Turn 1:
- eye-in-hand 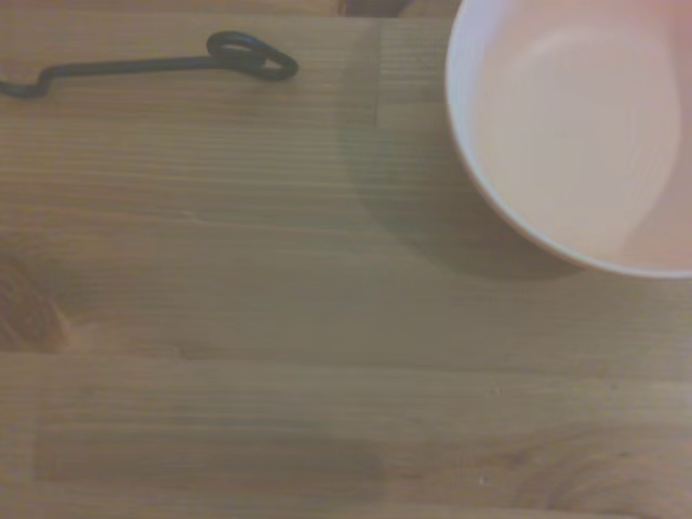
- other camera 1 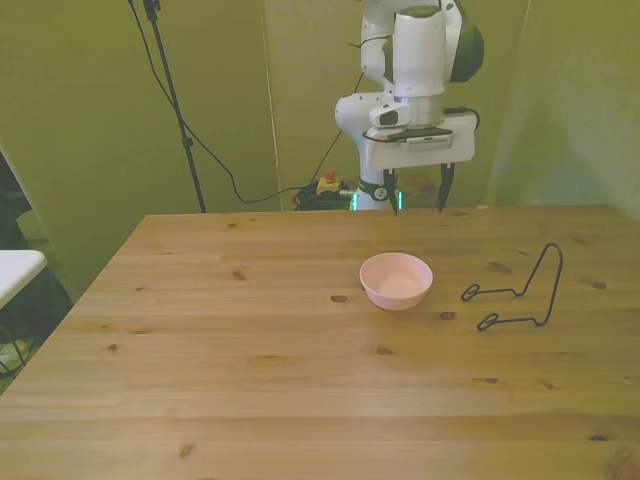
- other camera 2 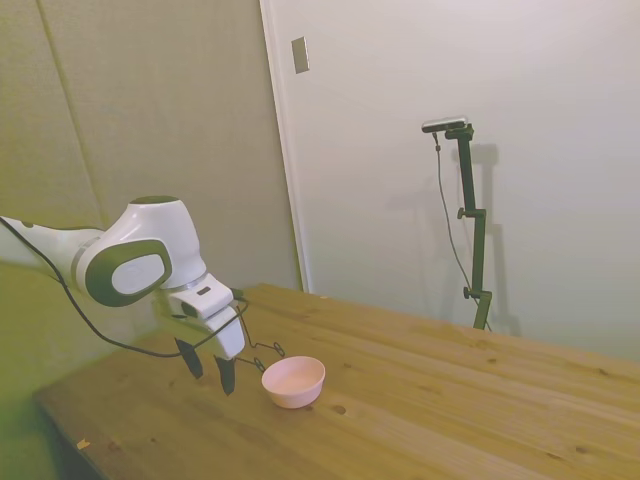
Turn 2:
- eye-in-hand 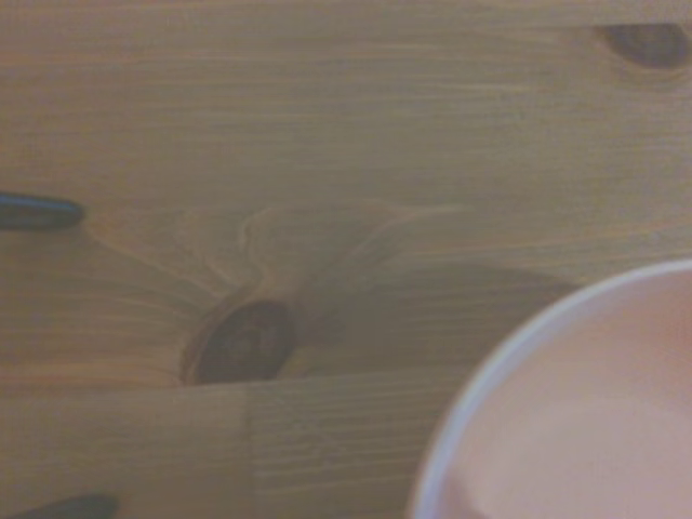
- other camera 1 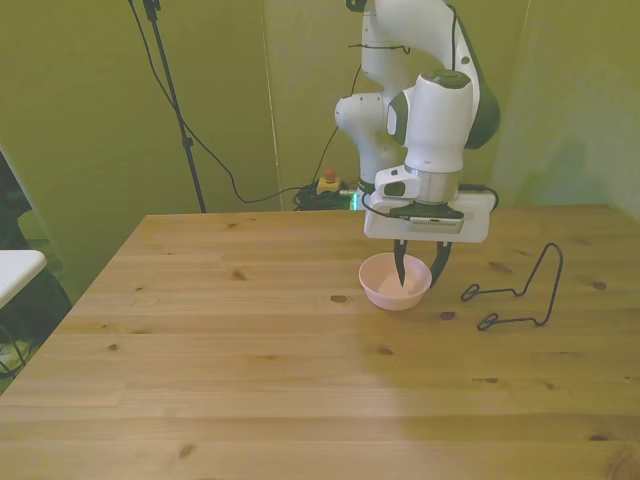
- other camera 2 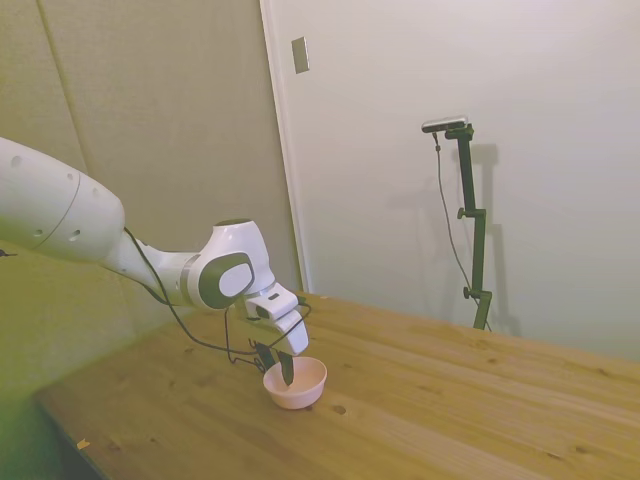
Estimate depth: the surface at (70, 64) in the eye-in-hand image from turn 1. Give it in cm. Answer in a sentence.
The z-distance from the camera to the surface at (70, 64) in the eye-in-hand image from turn 1 is 26.8 centimeters.
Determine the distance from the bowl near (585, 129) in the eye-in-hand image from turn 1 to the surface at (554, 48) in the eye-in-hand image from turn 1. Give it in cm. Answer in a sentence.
Between the bowl near (585, 129) in the eye-in-hand image from turn 1 and the surface at (554, 48) in the eye-in-hand image from turn 1, the distance is 3.4 centimeters.
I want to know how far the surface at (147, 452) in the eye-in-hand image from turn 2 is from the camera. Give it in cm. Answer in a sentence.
The camera sees the surface at (147, 452) in the eye-in-hand image from turn 2 at a depth of 16.9 centimeters.
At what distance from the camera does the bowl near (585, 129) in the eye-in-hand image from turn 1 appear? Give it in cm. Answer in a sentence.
Along the camera's viewing axis, the bowl near (585, 129) in the eye-in-hand image from turn 1 is 25.4 centimeters out.
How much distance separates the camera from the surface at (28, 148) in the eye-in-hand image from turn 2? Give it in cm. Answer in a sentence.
The distance from the camera to the surface at (28, 148) in the eye-in-hand image from turn 2 is 17.7 centimeters.
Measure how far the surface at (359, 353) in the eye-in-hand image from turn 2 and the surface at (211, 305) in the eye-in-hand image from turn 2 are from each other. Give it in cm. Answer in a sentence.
A string stretched from the surface at (359, 353) in the eye-in-hand image from turn 2 to the surface at (211, 305) in the eye-in-hand image from turn 2 would measure 4.1 centimeters.
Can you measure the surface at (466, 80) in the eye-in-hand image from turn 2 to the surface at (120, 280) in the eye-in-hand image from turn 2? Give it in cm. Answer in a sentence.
distance from the surface at (466, 80) in the eye-in-hand image from turn 2 to the surface at (120, 280) in the eye-in-hand image from turn 2 is roughly 10.8 centimeters
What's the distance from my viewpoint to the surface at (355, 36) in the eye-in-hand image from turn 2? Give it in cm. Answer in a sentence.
The surface at (355, 36) in the eye-in-hand image from turn 2 is at a depth of 18.6 centimeters.
